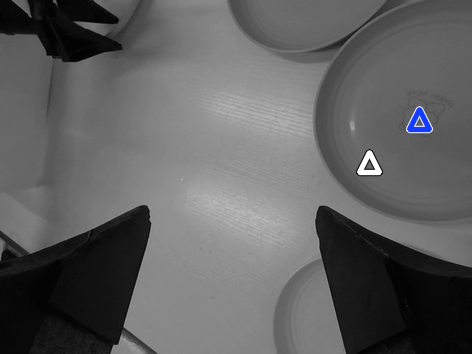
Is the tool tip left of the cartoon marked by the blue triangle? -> Yes.
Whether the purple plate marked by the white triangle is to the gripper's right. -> Yes.
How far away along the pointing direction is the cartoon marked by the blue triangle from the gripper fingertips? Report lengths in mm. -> Approx. 136mm.
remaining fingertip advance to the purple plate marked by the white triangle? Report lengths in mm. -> Approx. 119mm.
